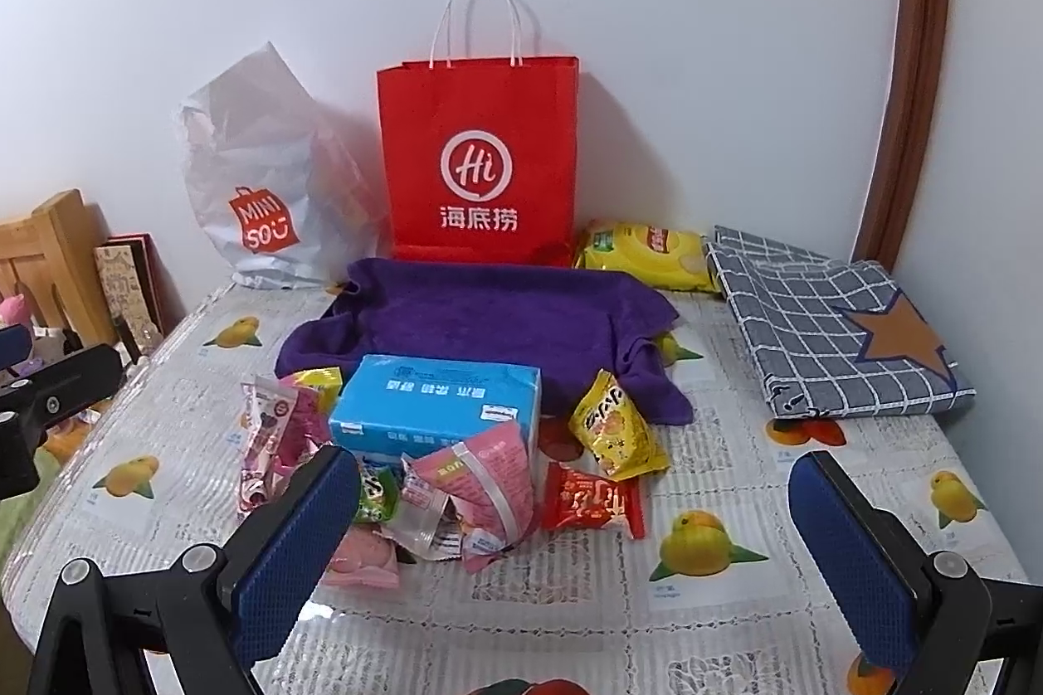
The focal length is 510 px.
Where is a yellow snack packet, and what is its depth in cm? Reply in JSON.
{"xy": [608, 425], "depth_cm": 37.4}
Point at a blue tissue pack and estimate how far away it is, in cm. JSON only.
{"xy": [397, 406], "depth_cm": 35.8}
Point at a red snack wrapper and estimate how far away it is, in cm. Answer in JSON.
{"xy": [581, 500], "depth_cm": 33.7}
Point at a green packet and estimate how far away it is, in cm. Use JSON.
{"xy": [378, 500], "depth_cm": 30.2}
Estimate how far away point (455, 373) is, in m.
0.392
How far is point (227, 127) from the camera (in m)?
0.445
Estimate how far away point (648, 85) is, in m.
0.605
